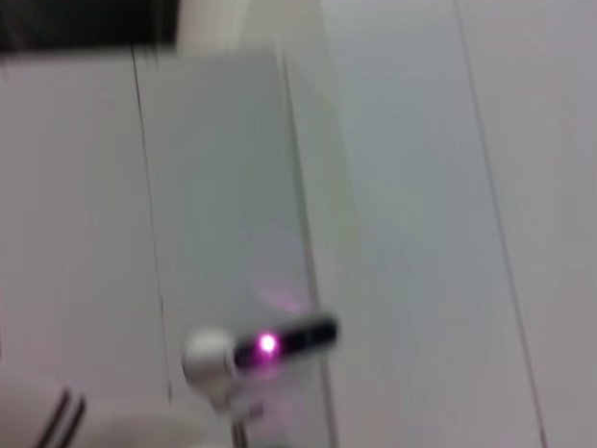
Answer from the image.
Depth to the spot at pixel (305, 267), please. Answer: Roughly 1.379 m
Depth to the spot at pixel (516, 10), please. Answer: Roughly 0.587 m
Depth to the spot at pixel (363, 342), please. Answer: Roughly 1.065 m
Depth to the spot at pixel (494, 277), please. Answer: Roughly 0.666 m
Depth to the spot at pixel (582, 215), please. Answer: Roughly 0.533 m
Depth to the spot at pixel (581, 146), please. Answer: Roughly 0.526 m
